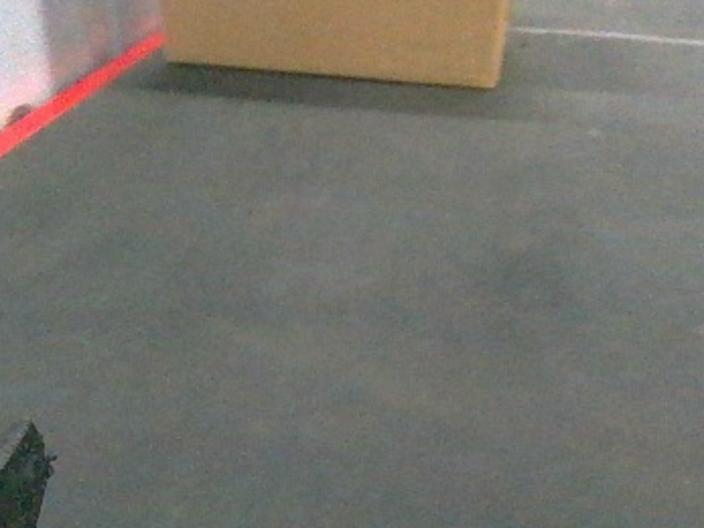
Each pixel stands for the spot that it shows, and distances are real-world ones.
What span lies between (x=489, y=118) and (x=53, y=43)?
0.542 metres

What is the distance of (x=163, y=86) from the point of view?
3.510 feet

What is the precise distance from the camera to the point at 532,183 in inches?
31.99

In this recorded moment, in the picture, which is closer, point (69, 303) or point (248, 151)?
point (69, 303)

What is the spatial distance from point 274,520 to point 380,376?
137 millimetres

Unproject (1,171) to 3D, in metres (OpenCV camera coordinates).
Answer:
(-0.351, -0.092, 0.813)

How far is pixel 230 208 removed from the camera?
74.9 centimetres

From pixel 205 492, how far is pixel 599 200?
502 mm

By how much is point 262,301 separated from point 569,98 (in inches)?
24.28

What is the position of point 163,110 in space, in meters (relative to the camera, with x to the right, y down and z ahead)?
(-0.226, -0.183, 0.981)

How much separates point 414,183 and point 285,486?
43.0 cm

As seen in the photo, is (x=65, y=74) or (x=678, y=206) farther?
(x=65, y=74)

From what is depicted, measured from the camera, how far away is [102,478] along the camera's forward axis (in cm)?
43.9

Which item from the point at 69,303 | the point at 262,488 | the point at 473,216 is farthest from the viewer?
the point at 473,216

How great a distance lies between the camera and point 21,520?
3.55 inches

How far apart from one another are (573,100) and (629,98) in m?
0.078

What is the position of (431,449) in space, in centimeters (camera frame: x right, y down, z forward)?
(4.5, 10.6, 46.5)

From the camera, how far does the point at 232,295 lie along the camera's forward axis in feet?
2.003

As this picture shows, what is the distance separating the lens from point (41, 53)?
38.81 inches

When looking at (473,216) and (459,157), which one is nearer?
(473,216)

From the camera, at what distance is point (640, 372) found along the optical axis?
1.765 feet

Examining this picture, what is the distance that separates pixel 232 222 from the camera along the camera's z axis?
72.3cm

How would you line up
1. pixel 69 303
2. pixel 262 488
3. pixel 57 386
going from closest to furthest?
pixel 262 488 → pixel 57 386 → pixel 69 303
